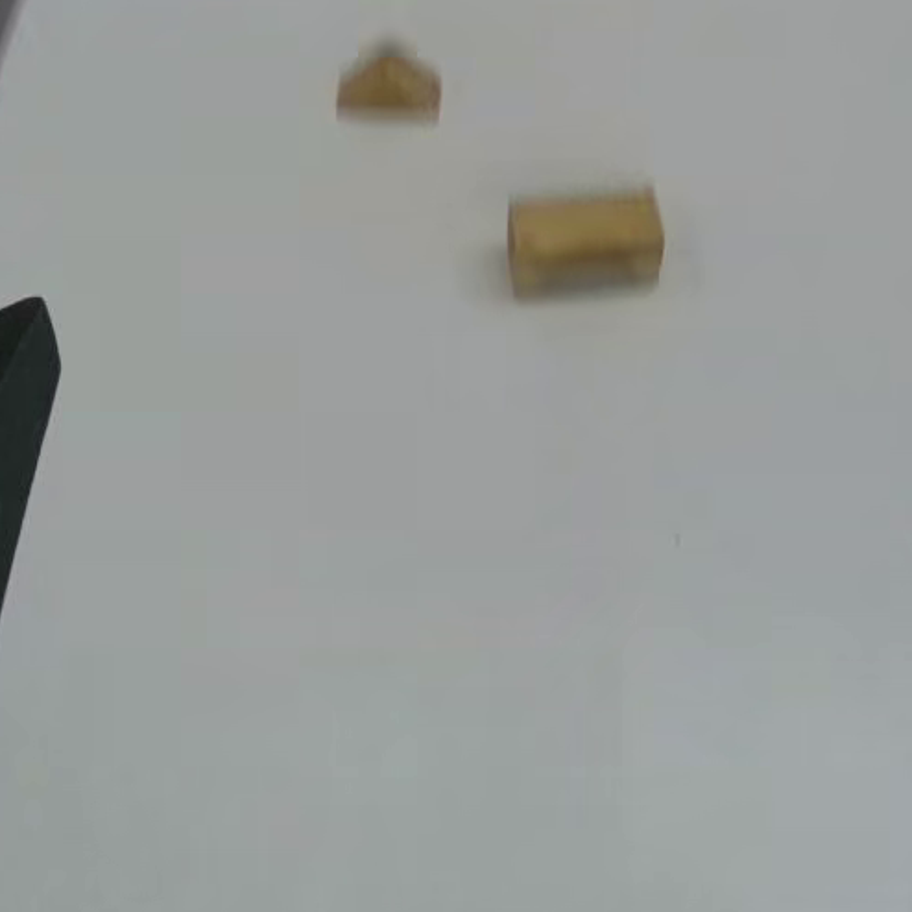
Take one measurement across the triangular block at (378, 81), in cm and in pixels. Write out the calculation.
True size ≈ 4.7 cm
Edge pixels: (338, 81), (440, 81)
Apparent size = 440 - 338 = 102 px
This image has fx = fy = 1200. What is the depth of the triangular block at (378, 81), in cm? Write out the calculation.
Depth = focal length × true size / apparent size = 1200 × 4.7 / 102 = 55.3 cm
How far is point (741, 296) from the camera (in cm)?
49.4
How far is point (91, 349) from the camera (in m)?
0.487
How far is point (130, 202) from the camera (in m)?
0.530
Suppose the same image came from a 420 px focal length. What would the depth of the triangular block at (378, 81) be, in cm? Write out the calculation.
Depth = focal length × true size / apparent size = 420 × 4.7 / 102 = 19.4 cm
